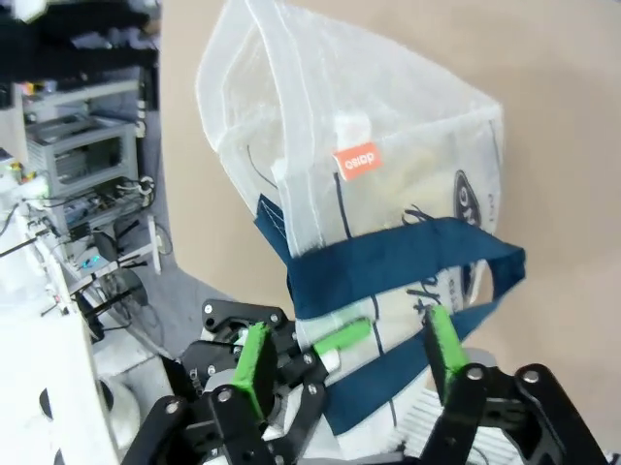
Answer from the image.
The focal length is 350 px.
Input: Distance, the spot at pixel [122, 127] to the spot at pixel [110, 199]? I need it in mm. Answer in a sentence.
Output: The straight-line distance between the spot at pixel [122, 127] and the spot at pixel [110, 199] is 523mm.
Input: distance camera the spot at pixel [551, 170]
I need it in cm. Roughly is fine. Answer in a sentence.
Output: The spot at pixel [551, 170] lies at roughly 33cm from the camera.
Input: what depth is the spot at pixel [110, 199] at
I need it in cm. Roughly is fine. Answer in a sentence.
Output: Along the camera's viewing axis, the spot at pixel [110, 199] is 219cm out.
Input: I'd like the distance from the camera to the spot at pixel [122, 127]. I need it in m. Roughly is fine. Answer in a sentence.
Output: The estimated depth of the spot at pixel [122, 127] from the camera is 1.98m.
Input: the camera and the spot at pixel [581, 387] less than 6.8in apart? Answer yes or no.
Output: no
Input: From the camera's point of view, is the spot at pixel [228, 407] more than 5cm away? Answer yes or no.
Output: yes
